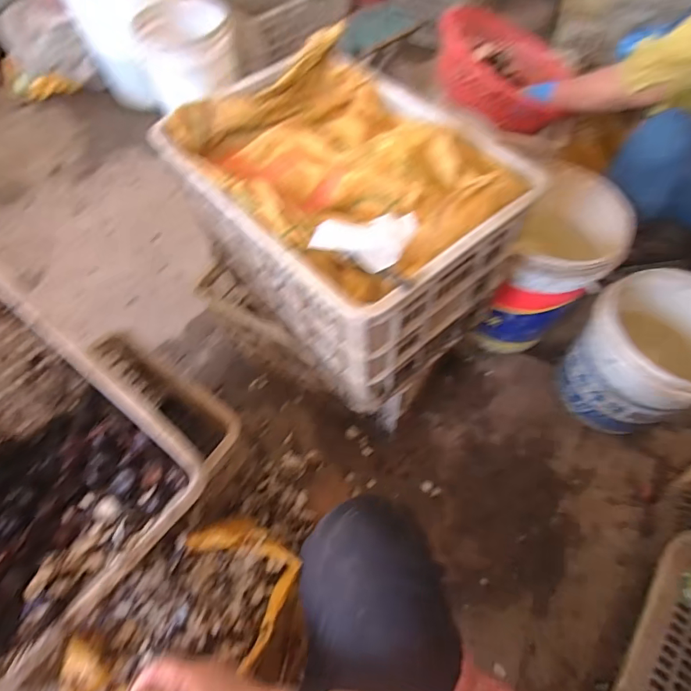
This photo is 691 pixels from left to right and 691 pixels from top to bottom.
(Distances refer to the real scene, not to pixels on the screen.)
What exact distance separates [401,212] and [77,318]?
1.040m

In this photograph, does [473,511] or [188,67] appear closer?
[473,511]

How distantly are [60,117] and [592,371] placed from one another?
2123mm

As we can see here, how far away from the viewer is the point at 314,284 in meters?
0.513

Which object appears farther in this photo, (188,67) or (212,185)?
(188,67)

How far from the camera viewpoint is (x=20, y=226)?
4.727 ft

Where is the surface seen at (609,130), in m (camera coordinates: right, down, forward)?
(0.721, -0.586, 1.170)

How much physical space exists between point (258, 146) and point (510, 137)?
71.5 cm

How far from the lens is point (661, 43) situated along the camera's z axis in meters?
0.878

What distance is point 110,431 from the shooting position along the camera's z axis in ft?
2.036

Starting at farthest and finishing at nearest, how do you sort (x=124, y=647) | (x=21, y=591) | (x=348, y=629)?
(x=124, y=647)
(x=21, y=591)
(x=348, y=629)

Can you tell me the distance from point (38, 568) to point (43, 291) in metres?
0.989

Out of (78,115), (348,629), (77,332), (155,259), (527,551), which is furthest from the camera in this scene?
(78,115)

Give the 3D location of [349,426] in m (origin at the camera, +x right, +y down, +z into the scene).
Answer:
(0.009, 0.195, 1.031)

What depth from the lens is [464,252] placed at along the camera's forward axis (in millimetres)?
544

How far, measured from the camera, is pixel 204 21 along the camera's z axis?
4.435ft

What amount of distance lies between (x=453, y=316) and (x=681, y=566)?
650 mm

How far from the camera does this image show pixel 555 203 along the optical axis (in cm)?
97.5

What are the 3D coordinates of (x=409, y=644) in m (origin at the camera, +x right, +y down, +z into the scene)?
(0.063, 0.295, 0.423)

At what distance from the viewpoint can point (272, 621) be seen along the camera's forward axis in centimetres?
66.3

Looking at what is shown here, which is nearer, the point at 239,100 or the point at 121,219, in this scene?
the point at 239,100

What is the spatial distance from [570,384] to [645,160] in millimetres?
492

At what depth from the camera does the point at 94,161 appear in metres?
1.606
